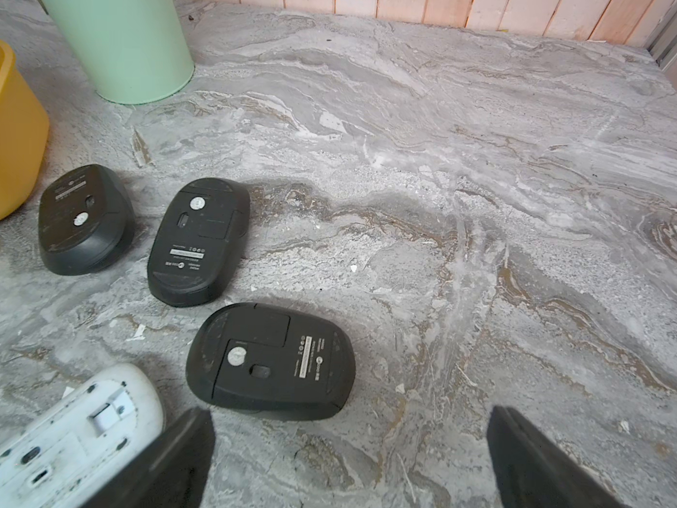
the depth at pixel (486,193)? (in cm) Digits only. 29.6
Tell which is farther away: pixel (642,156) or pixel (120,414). pixel (642,156)
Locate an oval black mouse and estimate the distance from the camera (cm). (271,360), 19.3 cm
